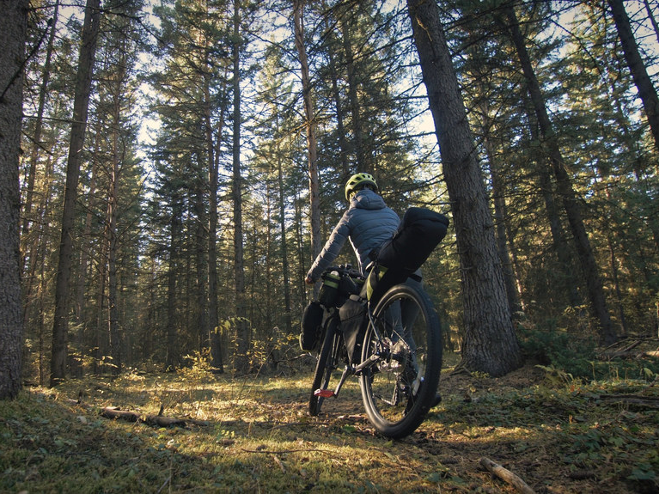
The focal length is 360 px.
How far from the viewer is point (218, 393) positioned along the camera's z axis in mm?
6452

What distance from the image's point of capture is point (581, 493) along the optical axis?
189 cm

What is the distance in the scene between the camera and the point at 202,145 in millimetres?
15557

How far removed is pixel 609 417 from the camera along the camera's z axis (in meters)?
2.93

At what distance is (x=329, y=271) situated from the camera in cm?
381

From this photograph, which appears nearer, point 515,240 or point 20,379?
point 20,379

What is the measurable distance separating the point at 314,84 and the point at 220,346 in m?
9.99

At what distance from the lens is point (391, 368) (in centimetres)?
298

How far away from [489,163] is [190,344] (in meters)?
15.4

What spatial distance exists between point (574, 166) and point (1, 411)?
10.7 metres

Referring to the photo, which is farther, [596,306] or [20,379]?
[596,306]

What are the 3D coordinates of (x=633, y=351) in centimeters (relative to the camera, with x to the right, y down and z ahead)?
(463, 162, 606)

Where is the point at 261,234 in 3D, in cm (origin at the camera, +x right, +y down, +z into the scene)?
(-548, -102, 2770)

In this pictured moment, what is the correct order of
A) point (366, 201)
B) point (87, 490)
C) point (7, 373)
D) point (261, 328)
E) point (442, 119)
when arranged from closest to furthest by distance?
point (87, 490) → point (7, 373) → point (366, 201) → point (442, 119) → point (261, 328)

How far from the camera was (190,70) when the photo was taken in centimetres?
1408

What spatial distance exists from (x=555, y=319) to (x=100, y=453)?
6612 mm

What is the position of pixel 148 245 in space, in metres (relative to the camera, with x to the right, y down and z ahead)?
(-11.34, -0.11, 21.07)

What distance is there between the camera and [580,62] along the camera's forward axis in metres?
9.18

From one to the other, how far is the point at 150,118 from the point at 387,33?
11.6 m

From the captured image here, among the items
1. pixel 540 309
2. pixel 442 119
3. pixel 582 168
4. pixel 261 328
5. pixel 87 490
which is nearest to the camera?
pixel 87 490

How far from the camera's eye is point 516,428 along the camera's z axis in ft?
10.1

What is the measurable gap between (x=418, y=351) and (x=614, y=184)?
871 cm

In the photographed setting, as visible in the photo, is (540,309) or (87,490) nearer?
(87,490)
